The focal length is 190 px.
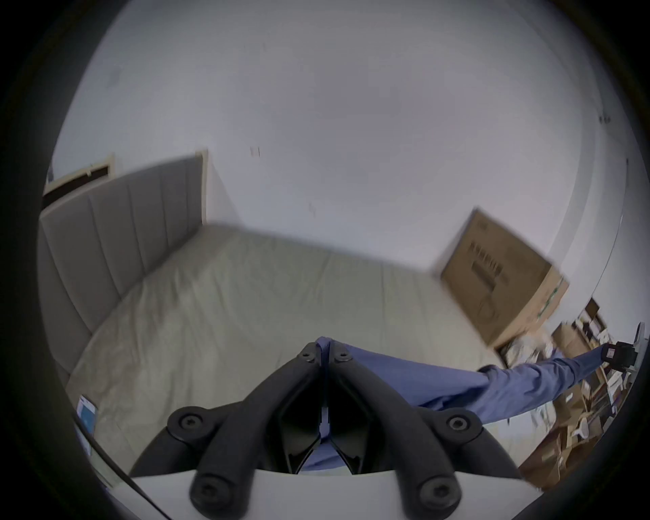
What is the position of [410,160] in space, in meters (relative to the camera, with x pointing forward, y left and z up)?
(0.796, -0.417, 0.486)

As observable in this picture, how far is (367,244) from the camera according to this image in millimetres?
1037

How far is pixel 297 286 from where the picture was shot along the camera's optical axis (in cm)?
70.2

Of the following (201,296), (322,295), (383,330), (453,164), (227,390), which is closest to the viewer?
(227,390)

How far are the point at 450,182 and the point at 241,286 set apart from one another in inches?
43.72

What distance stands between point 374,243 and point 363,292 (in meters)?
0.36

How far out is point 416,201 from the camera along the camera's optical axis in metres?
0.91

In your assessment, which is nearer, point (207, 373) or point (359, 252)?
point (207, 373)

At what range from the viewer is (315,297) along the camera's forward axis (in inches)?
26.66

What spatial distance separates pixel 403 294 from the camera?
2.771 ft

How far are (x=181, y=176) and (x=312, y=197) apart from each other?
24.45 inches

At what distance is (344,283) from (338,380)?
72.8cm

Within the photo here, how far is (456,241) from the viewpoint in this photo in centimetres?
102.4

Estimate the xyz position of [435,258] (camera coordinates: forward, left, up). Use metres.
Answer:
(1.088, -0.699, 0.011)

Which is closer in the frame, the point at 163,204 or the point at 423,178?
the point at 163,204

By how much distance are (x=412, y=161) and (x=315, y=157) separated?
474 mm

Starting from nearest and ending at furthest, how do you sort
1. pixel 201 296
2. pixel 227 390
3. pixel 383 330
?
1. pixel 227 390
2. pixel 201 296
3. pixel 383 330

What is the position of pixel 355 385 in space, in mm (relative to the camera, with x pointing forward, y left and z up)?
(67, -12, -51)

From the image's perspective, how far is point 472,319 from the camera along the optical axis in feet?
2.59

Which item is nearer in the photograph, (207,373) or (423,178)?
(207,373)

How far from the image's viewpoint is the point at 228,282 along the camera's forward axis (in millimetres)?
613

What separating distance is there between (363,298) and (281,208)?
586mm

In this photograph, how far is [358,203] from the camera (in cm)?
92.2
